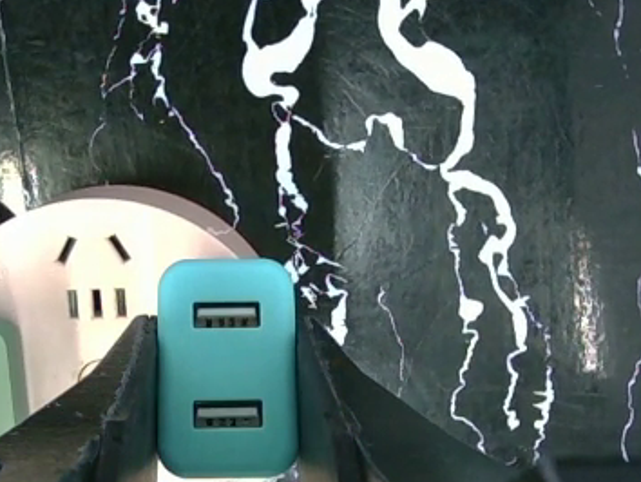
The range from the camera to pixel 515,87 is 20.7 cm.
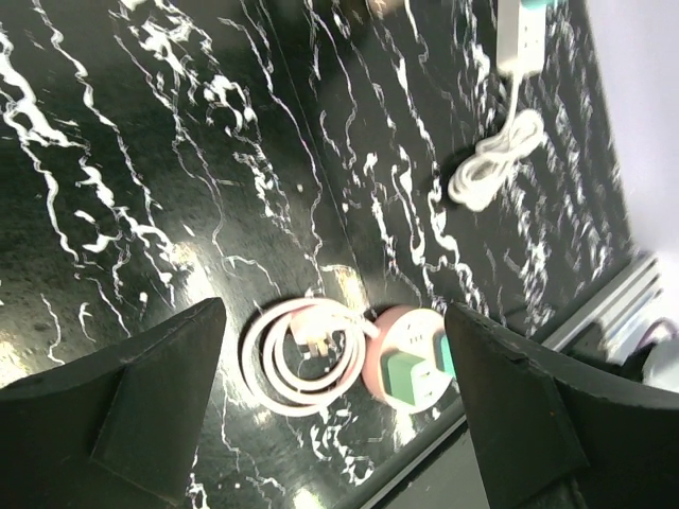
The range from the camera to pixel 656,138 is 63.1 cm.
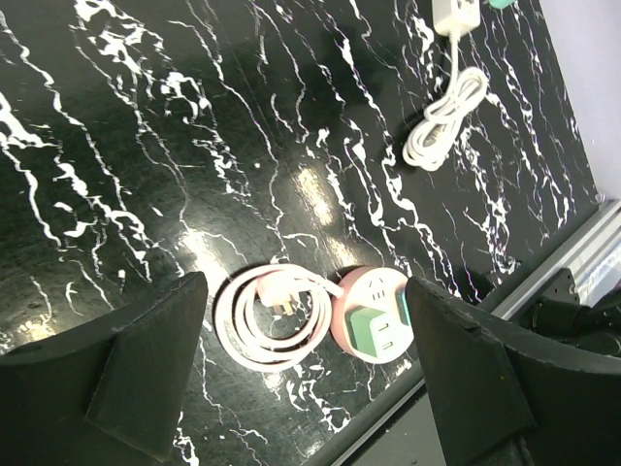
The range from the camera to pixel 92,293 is 30.2 cm.
